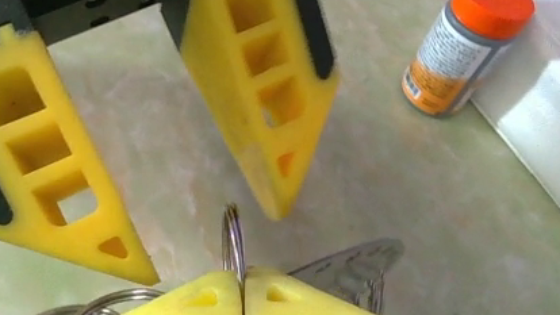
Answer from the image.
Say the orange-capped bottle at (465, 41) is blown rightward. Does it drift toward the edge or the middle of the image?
the edge
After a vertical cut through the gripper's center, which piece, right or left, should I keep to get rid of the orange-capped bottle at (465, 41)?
left
